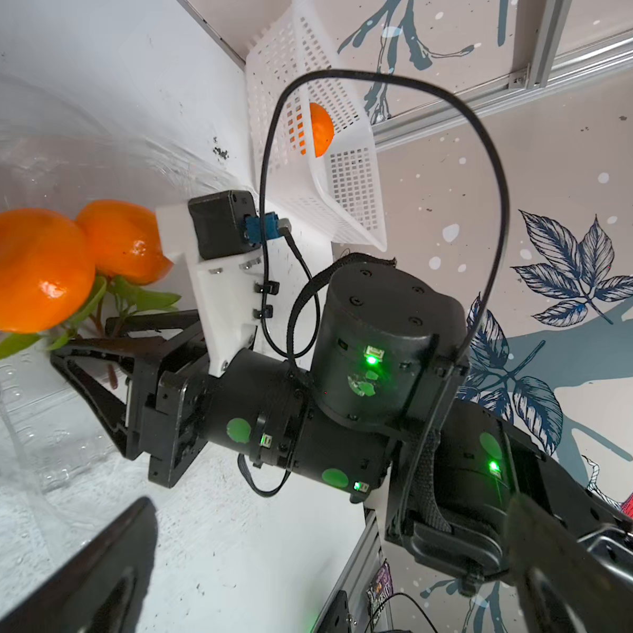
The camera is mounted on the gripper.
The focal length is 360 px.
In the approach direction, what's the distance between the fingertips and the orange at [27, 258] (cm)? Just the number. 9.4
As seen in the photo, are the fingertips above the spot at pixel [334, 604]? yes
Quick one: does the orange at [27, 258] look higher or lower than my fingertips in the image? higher
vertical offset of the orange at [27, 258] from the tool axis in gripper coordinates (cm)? up by 3.4
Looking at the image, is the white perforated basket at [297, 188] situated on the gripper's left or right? left
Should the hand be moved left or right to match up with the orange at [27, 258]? left
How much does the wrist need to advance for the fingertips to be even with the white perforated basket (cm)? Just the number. 38.9
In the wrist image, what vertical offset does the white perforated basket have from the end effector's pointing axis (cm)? up by 1.5
